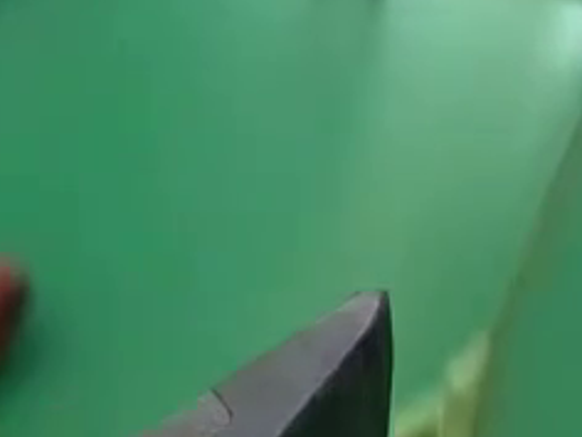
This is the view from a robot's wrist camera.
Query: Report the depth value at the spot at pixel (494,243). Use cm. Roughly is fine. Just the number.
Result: 35
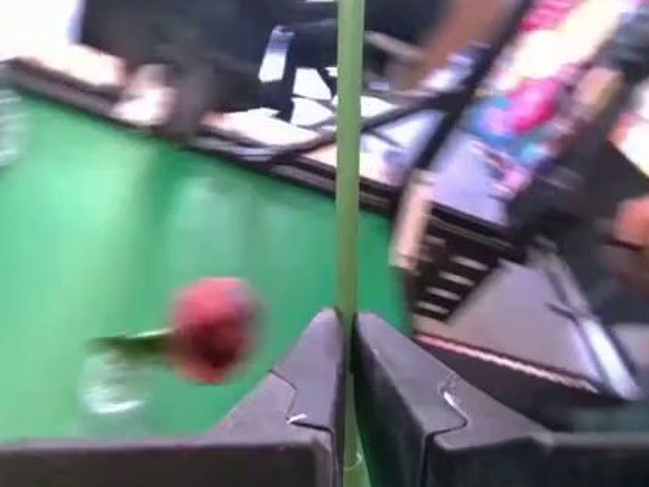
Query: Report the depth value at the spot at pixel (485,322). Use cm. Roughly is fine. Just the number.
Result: 219
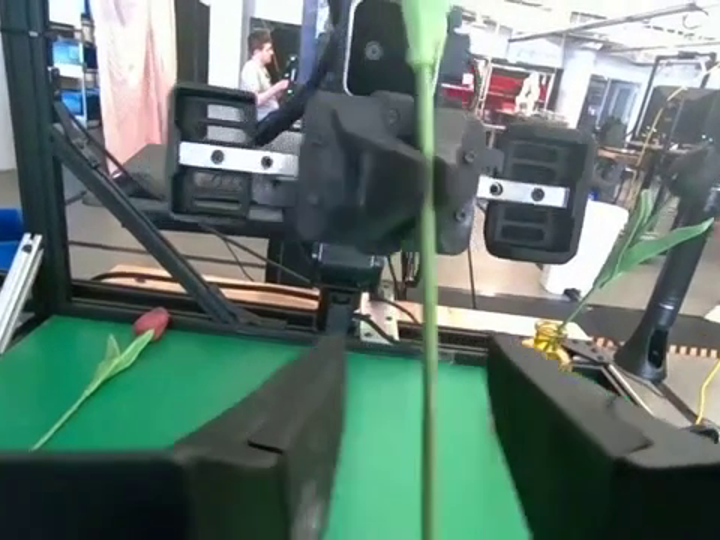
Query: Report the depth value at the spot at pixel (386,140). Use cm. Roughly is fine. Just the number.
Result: 16
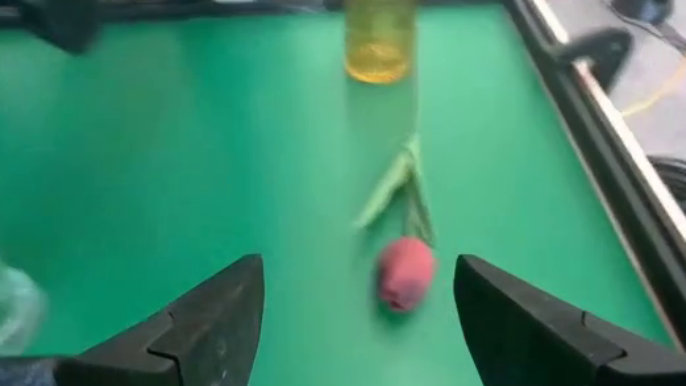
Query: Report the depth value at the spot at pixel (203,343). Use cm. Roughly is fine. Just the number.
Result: 6
